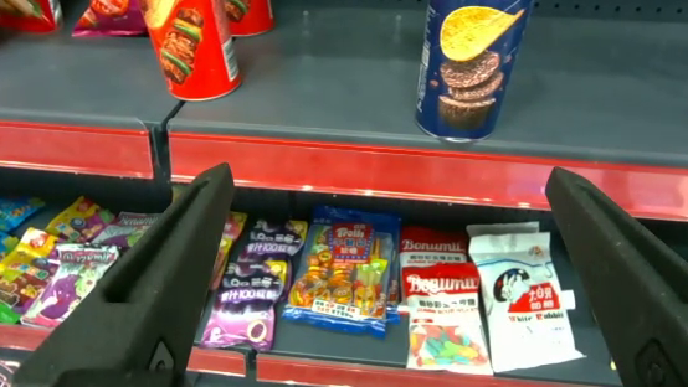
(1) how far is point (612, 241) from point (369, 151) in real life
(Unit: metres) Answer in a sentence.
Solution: In the real scene, point (369, 151) and point (612, 241) are separated by 0.23 metres, point to point.
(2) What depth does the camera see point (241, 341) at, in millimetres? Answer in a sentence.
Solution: The range from the camera to point (241, 341) is 613 millimetres.
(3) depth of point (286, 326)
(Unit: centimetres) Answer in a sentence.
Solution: The distance from the camera to point (286, 326) is 63 centimetres.
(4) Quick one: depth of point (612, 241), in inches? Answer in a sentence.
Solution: Point (612, 241) sits 4 inches from the camera.
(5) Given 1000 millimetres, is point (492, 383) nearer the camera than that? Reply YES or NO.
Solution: YES
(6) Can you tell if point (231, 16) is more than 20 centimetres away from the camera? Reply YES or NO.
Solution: YES
